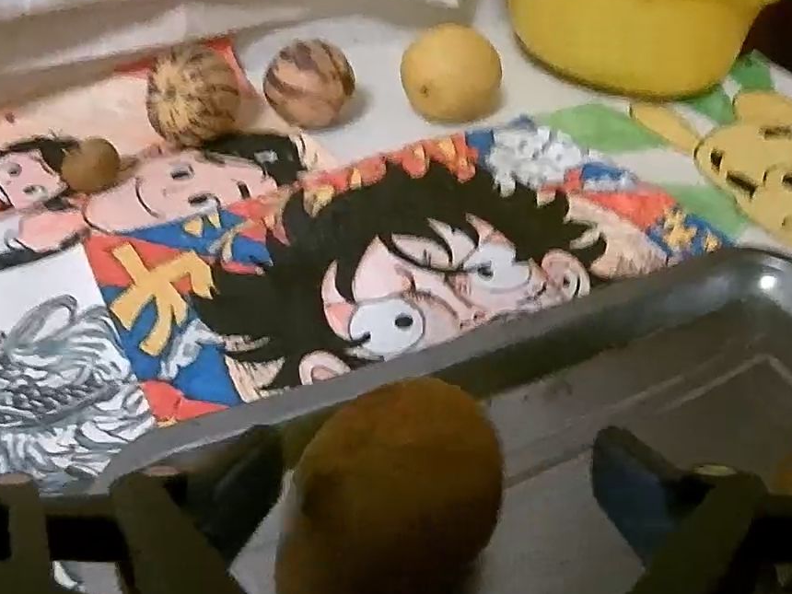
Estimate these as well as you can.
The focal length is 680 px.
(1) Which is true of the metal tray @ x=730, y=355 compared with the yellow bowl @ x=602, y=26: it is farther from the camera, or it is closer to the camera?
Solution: closer
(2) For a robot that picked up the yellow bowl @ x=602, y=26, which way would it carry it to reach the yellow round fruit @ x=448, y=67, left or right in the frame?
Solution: left
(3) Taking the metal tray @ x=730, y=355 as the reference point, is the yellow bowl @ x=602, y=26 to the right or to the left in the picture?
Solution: left
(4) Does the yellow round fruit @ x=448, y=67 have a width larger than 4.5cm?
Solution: yes
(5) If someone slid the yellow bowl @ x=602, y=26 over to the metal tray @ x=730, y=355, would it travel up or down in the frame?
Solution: down
